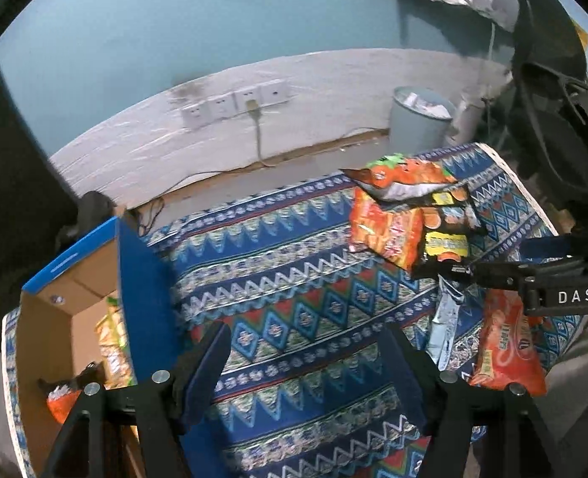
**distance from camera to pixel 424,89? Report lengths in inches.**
Estimated at 30.4 inches.

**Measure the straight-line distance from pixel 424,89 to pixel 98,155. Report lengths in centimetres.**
117.9 centimetres

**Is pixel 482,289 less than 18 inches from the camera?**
yes

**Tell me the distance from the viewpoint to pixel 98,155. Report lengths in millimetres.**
Approximately 648 millimetres.

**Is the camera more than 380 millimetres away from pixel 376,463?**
no

